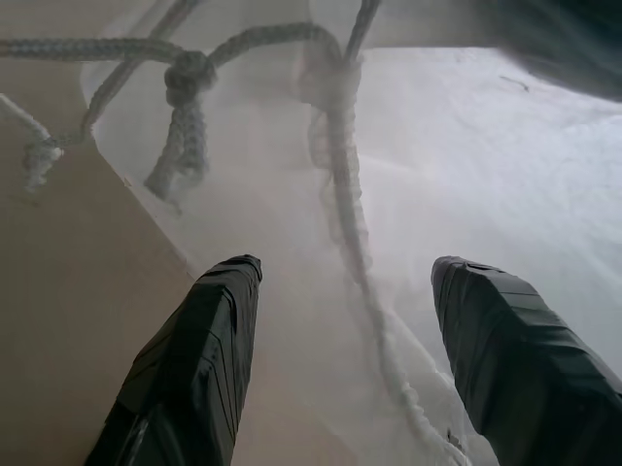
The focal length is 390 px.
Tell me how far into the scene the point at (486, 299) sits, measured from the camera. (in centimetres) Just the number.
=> 7.5
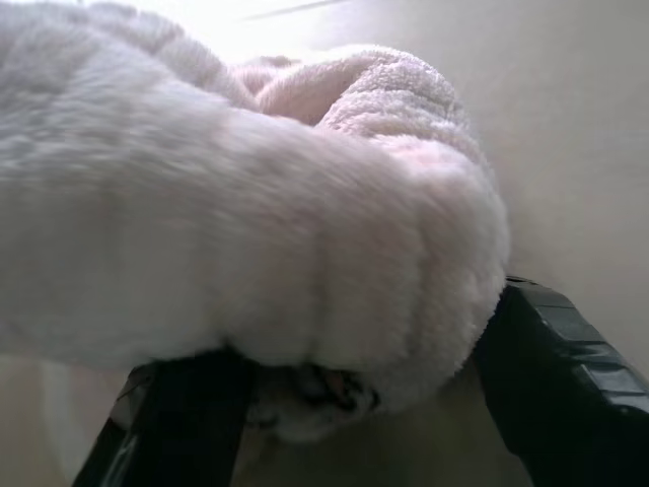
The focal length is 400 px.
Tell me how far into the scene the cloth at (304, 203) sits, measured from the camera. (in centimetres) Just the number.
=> 5.2
